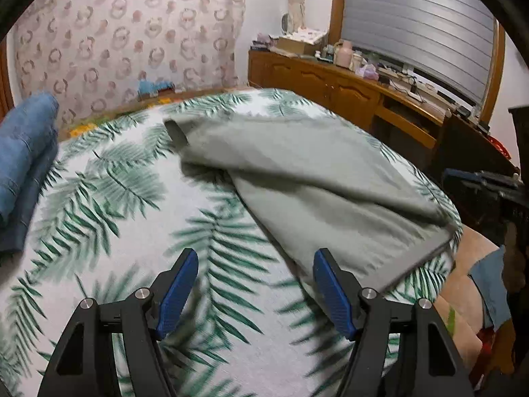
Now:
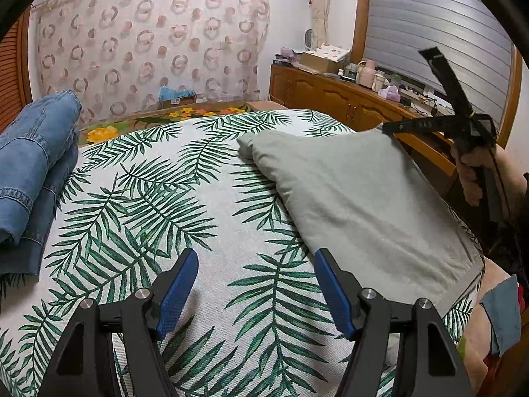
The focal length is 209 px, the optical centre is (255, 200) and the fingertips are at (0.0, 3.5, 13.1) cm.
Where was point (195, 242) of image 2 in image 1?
[148, 205]
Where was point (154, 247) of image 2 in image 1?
[115, 212]
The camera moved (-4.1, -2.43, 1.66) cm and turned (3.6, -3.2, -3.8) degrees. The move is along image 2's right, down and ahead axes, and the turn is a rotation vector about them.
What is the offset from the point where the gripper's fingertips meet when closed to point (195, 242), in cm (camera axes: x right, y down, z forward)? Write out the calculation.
Same point in image 1: (148, 205)
Lens distortion: too large to triangulate
Depth ≈ 16.1 cm
Right of the camera ≈ -4.8 cm
Down from the camera ≈ 3.4 cm
Offset = (right, down, depth) − fingertips = (-4.8, 3.4, 16.1) − (0.0, 3.5, 13.1) = (-4.8, -0.1, 3.0) cm
Between the fingers? no
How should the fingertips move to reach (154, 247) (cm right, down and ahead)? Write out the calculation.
Same point in image 1: (115, 212)
Lens distortion: too large to triangulate
Depth ≈ 15.2 cm
Right of the camera ≈ -8.1 cm
Down from the camera ≈ 3.8 cm
Offset = (right, down, depth) − fingertips = (-8.1, 3.8, 15.2) − (0.0, 3.5, 13.1) = (-8.1, 0.3, 2.1) cm
Between the fingers? no
